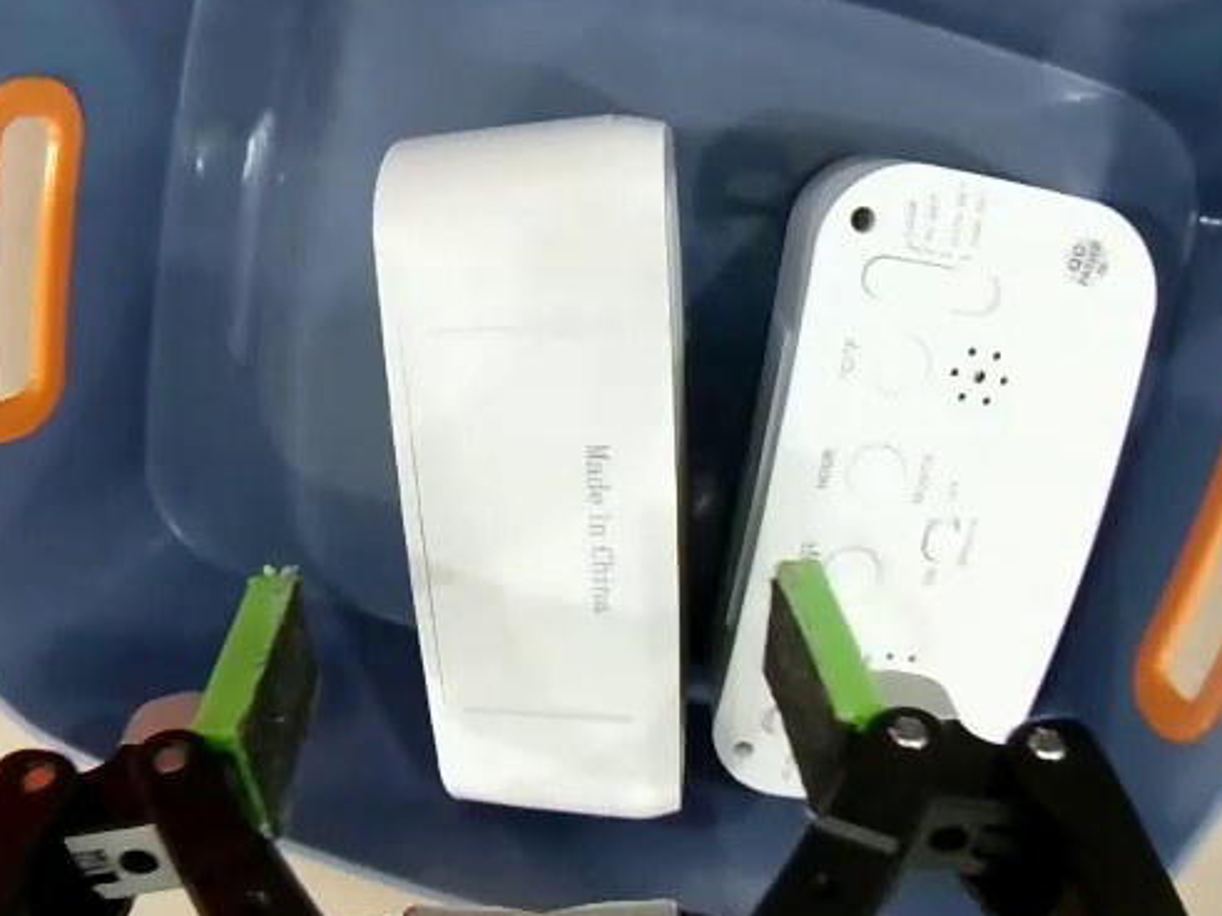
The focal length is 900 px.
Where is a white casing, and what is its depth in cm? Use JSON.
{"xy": [528, 265], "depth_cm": 13.9}
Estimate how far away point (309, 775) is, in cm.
18.1
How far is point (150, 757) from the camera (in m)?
0.093
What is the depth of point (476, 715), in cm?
16.0
